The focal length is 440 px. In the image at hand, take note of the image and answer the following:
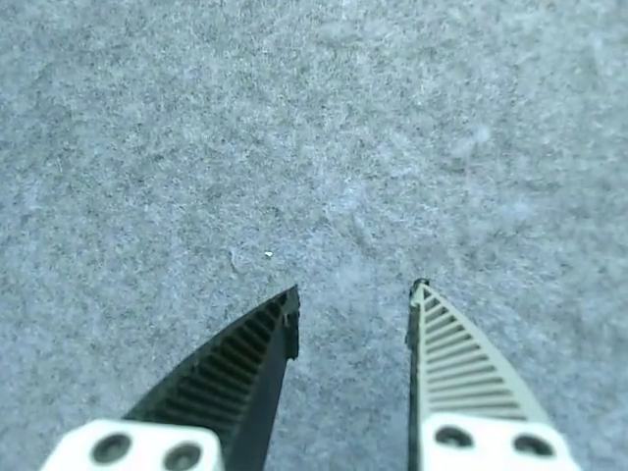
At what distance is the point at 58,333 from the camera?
0.189m

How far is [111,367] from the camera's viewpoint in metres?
0.181

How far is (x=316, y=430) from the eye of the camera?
15.4 centimetres

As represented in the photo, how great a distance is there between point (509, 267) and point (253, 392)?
0.092 meters

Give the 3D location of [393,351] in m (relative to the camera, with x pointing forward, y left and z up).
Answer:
(0.149, -0.027, -0.039)

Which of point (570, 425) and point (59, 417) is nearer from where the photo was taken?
point (570, 425)

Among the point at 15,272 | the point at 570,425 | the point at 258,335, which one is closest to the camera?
the point at 258,335

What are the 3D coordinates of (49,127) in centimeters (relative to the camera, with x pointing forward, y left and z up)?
(20.0, 11.9, 4.9)

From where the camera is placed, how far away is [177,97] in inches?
7.15

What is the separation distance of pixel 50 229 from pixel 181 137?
0.243 ft

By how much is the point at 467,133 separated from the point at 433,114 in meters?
0.013

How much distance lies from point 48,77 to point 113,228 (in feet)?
0.262

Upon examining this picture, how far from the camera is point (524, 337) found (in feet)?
0.456

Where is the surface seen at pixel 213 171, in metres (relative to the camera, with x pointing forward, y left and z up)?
(0.174, 0.039, 0.026)

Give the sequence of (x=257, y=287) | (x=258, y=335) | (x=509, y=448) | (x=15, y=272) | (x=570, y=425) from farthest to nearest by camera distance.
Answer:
(x=15, y=272), (x=257, y=287), (x=570, y=425), (x=258, y=335), (x=509, y=448)

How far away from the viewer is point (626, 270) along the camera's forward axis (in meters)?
0.134

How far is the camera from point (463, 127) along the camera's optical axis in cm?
14.9

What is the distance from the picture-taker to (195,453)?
2.89 inches

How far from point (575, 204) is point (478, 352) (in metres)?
0.071

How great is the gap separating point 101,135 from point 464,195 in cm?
15.1

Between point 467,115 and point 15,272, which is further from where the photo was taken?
point 15,272

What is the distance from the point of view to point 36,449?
185mm
